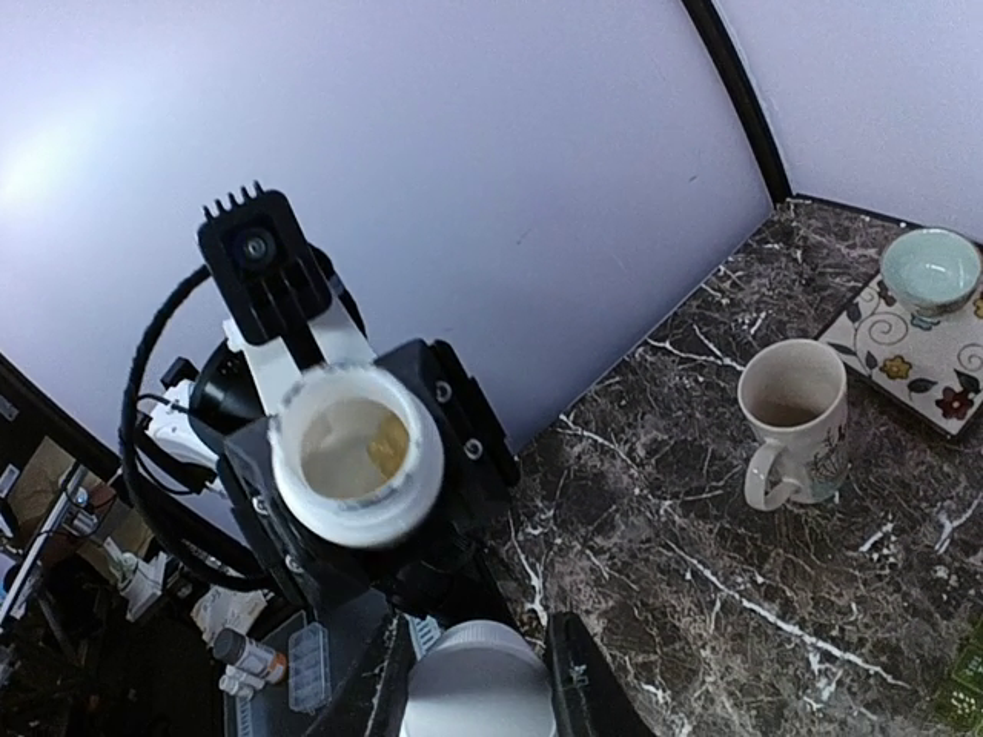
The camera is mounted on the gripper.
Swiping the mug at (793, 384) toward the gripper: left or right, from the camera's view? Left
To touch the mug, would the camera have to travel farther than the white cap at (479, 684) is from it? Yes
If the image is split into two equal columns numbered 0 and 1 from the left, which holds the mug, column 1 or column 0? Column 1
